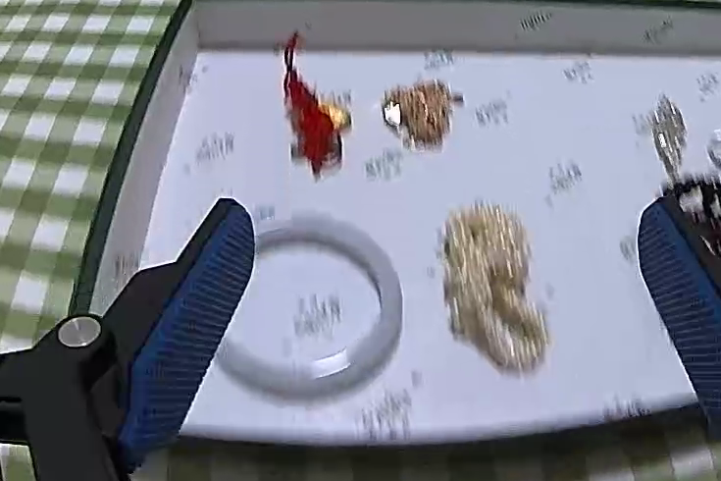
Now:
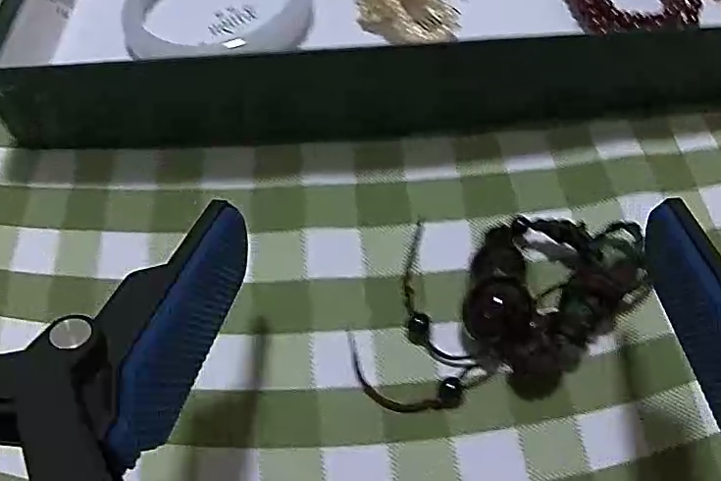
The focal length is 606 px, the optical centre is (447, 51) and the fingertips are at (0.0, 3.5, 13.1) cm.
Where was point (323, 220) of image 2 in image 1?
out of view
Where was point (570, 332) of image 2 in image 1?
out of view
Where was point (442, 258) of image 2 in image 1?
out of view
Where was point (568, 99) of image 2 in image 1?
[650, 415]
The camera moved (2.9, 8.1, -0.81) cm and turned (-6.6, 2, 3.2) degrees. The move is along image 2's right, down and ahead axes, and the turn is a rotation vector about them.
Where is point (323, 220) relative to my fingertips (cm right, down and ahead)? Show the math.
Match in image 1: out of view, so can't triangulate
Depth by eye ~ 15.2 cm
Right of the camera ~ -3.3 cm
Down from the camera ~ 4.4 cm
From the fingertips = (right, down, depth) - fingertips = (-3.3, 4.4, 15.2) - (0.0, 3.5, 13.1) = (-3.3, 0.9, 2.1) cm
Between the fingers? no
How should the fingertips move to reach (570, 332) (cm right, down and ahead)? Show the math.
Match in image 1: out of view, so can't triangulate
Depth by eye ~ 12.4 cm
Right of the camera ~ 2.8 cm
Down from the camera ~ 6.3 cm
From the fingertips = (right, down, depth) - fingertips = (2.8, 6.3, 12.4) - (0.0, 3.5, 13.1) = (2.8, 2.8, -0.7) cm
Between the fingers? no
